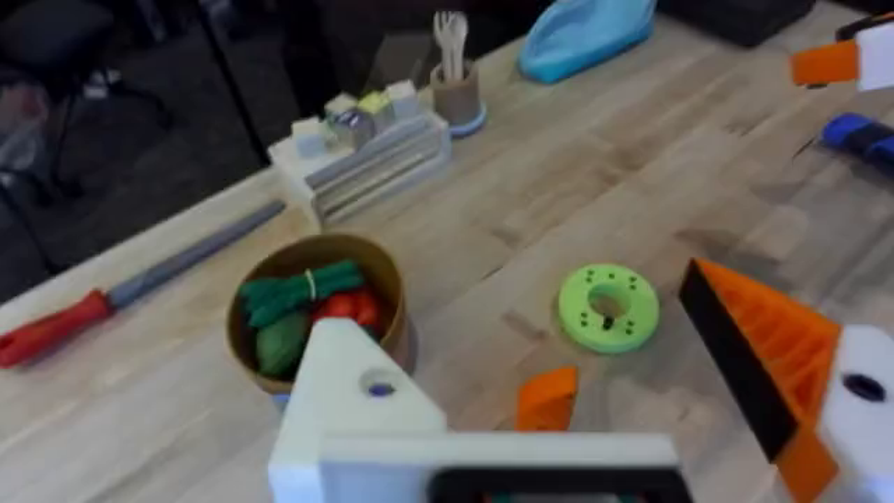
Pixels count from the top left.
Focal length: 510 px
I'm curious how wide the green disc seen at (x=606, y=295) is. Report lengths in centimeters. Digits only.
8.7
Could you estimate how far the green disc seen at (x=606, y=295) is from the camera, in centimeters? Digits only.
48.2
